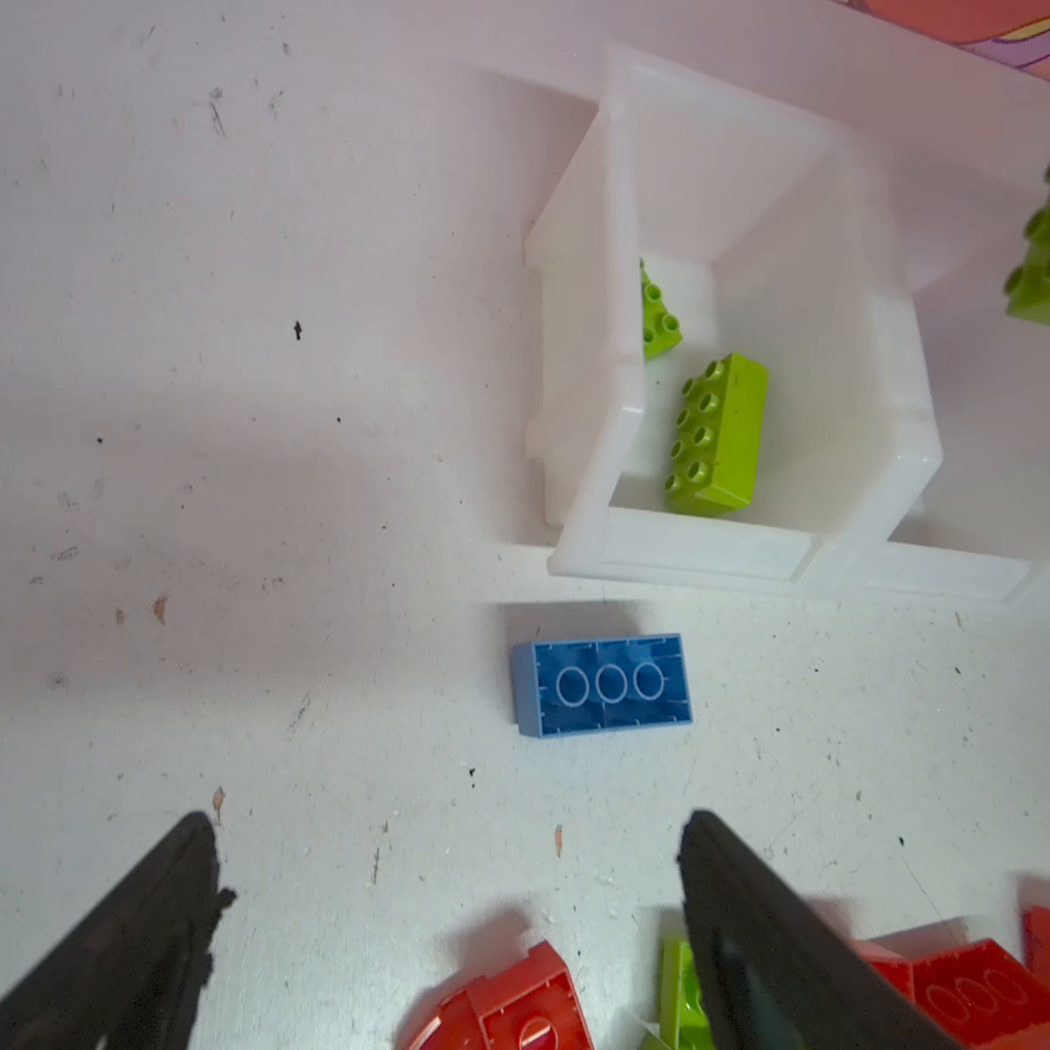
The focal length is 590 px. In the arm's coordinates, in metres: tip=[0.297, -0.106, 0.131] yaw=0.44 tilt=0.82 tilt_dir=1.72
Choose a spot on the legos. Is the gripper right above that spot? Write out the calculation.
Legos: at (602, 683)
Going straight down, the gripper lands at: (342, 780)
Gap right in the image ~ 0.097 m
Gap up in the image ~ 0.030 m
Image right, in the arm's axes = (cos(yaw), sin(yaw)) = (cos(0.44), sin(0.44)) = (0.905, 0.426)
Image up, in the arm's axes = (-sin(yaw), cos(yaw)) = (-0.426, 0.905)
Move = gap right * image right + gap up * image up = 0.097 * (0.905, 0.426) + 0.030 * (-0.426, 0.905) = (0.075, 0.068) m
Goal = tip + move = (0.297, -0.106) + (0.075, 0.068) = (0.372, -0.038) m
Length of the move = sqrt(0.075**2 + 0.068**2) = 0.101 m
Lined up (within 0.02 m)? 0.101 >= 0.02, so no
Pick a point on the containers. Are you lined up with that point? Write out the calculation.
Containers: at (685, 556)
Going straight down, the gripper lands at: (342, 780)
Gap right in the image ~ 0.120 m
Gap up in the image ~ 0.073 m
Image right, in the arm's axes = (cos(yaw), sin(yaw)) = (cos(0.44), sin(0.44)) = (0.905, 0.426)
Image up, in the arm's axes = (-sin(yaw), cos(yaw)) = (-0.426, 0.905)
Move = gap right * image right + gap up * image up = 0.120 * (0.905, 0.426) + 0.073 * (-0.426, 0.905) = (0.078, 0.117) m
Goal = tip + move = (0.297, -0.106) + (0.078, 0.117) = (0.375, 0.011) m
Length of the move = sqrt(0.078**2 + 0.117**2) = 0.141 m
Lined up (within 0.02 m)? 0.141 >= 0.02, so no
